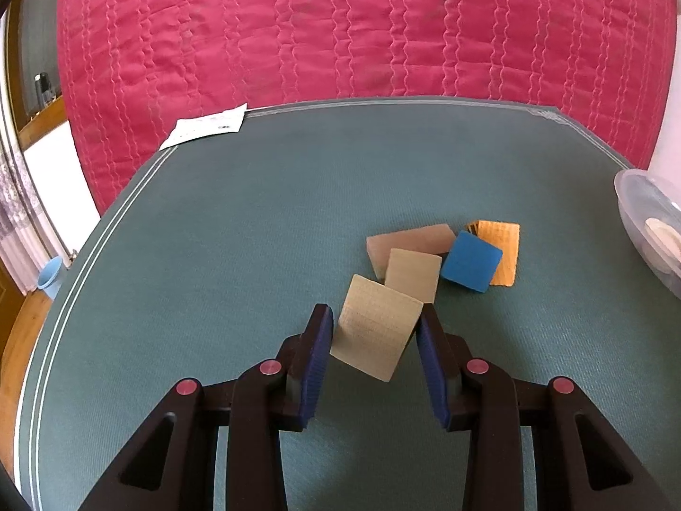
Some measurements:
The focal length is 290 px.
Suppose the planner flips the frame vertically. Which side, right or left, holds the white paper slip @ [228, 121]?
Left
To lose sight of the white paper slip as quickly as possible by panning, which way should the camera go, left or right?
Right
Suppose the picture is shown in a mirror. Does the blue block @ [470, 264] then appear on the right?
No
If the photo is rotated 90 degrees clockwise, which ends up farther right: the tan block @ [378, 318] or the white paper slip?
The white paper slip
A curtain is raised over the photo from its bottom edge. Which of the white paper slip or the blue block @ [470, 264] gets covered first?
The blue block
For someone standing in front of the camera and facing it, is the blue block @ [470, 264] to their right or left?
Left
